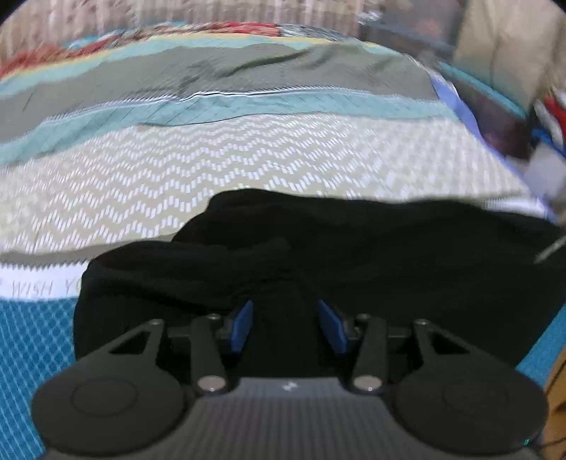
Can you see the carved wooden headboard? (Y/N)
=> N
What distance separates the patterned bedspread at pixel column 219, row 170 from the camera? It may not be in the frame, in which case answer None.
=> 30.2 cm
